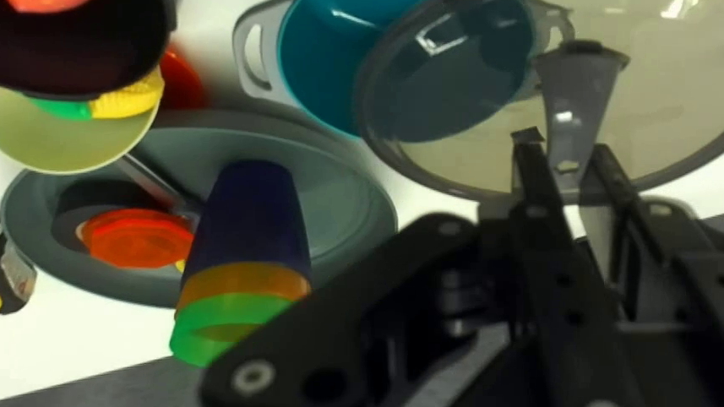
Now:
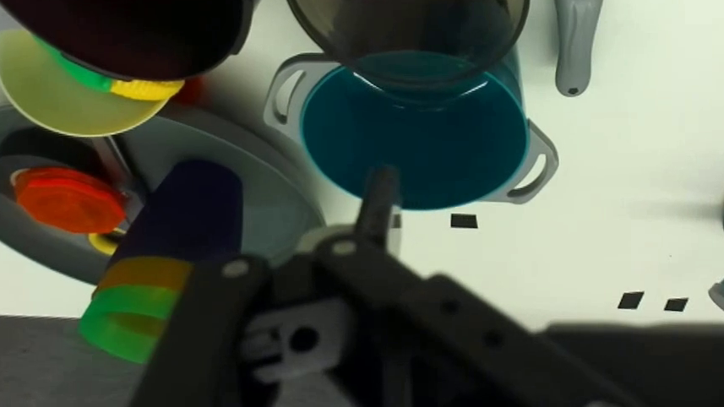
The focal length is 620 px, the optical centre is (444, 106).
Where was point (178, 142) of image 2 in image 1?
[206, 148]
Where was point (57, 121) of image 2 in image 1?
[66, 162]
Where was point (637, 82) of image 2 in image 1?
out of view
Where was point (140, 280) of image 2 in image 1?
[209, 292]
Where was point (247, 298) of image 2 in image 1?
on the gripper
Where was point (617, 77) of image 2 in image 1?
out of view
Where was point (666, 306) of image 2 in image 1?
out of view
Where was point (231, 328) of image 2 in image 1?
on the gripper
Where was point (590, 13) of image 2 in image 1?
out of view
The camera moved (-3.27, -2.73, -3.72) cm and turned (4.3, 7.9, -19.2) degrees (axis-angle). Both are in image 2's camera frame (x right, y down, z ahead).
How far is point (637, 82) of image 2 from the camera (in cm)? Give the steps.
Same point in image 1: out of view, so can't triangulate
Estimated depth ≈ 38.2 cm
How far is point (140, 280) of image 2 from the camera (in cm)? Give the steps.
Same point in image 1: (209, 292)
Lens distortion: small
Without the rotation = (209, 292) rotated by (-4.3, -7.9, 19.2) degrees = (38, 247)
Disparity in x = 38 − 140 = -102 px
Pixels from centre = 38 − 444 = -406 px
Depth = (focal length × move right − pixels from centre × move ahead) ÷ disparity = (620 × (-3.27) − (-406) × (-3.72)) ÷ (-102) = (-2027.4 − 1510.32) ÷ (-102) = -3537.72 ÷ (-102) = 34.7 cm
